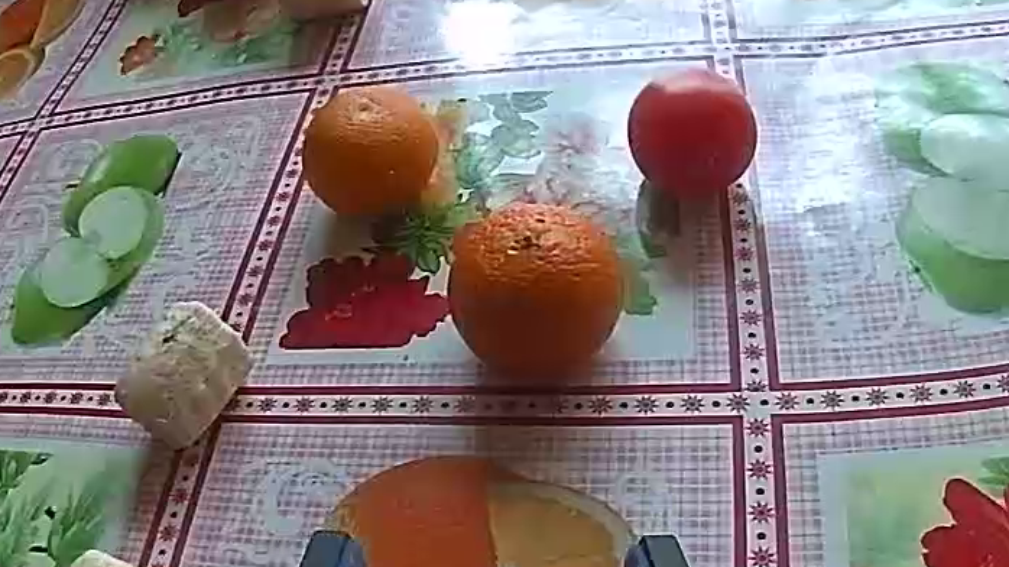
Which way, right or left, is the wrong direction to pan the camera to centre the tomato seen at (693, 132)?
Left.
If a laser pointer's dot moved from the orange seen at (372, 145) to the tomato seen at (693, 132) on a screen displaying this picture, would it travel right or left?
Right.
